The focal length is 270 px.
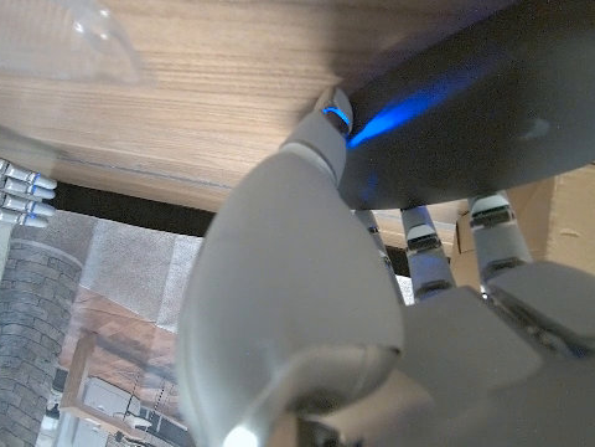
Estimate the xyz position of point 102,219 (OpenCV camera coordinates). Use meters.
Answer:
(-0.484, -0.008, 0.708)

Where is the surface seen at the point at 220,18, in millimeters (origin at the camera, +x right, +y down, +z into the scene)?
(-34, -83, 128)

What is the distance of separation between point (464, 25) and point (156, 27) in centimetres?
13.9

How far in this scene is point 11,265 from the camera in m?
0.742

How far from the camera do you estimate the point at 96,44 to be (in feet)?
0.558

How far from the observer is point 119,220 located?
0.726 m

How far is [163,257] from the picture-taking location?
648mm

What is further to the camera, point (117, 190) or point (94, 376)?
point (117, 190)

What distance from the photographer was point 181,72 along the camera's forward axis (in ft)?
0.572

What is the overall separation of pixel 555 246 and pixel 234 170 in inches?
11.67

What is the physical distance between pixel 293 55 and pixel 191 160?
23.5cm

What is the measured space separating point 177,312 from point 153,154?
37.8 centimetres

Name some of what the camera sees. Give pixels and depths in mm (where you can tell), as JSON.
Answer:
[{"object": "case", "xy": [507, 112]}, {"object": "clamshell", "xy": [92, 36], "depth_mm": 164}]

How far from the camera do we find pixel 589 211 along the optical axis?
0.150 meters

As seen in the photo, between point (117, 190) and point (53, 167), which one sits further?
point (117, 190)

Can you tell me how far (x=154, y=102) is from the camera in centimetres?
22.2

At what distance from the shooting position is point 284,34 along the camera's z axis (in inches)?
4.98

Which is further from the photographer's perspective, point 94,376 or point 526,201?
point 94,376
